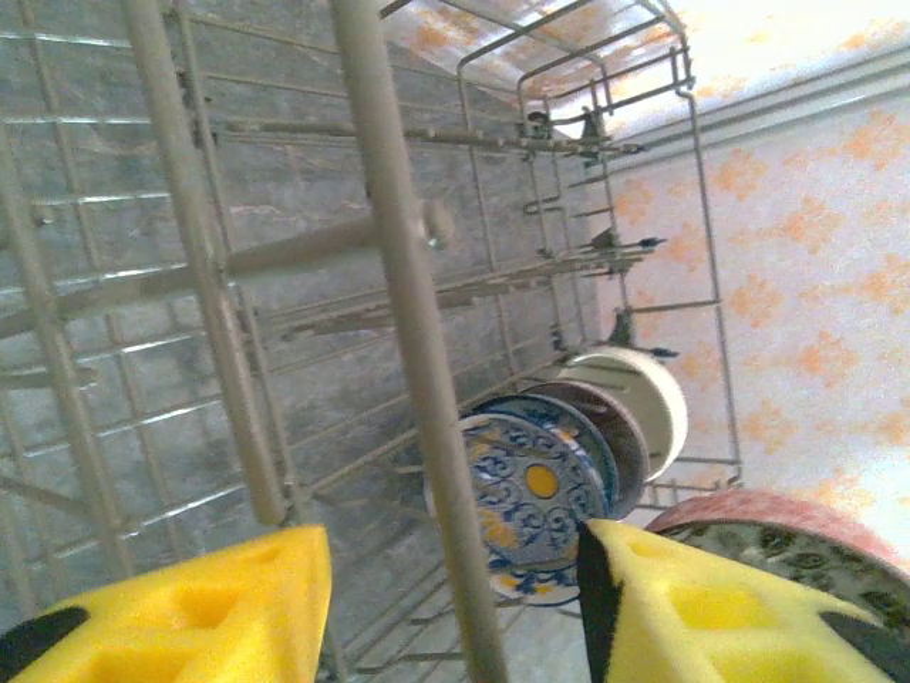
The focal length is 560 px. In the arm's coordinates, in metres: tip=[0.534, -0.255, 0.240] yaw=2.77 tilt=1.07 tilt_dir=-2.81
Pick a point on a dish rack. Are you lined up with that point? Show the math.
Dish rack: at (201, 401)
Going straight down, the gripper lands at: (24, 484)
Offset right in the picture ≈ 0.069 m
Offset up in the picture ≈ 0.034 m
Picture right, in the arm's axes = (cos(yaw), sin(yaw)) = (cos(2.77), sin(2.77)) = (-0.932, 0.363)
Picture up, in the arm's axes = (-sin(yaw), cos(yaw)) = (-0.363, -0.932)
Move = offset right × picture right + offset up × picture up = 0.069 × (-0.932, 0.363) + 0.034 × (-0.363, -0.932) = (-0.077, -0.007) m
Target = tip + move = (0.534, -0.255) + (-0.077, -0.007) = (0.457, -0.262) m
Distance to move = √((-0.077)² + (-0.007)²) = 0.077 m
Lined up (within 0.02 m)? 0.077 ≥ 0.02, so no
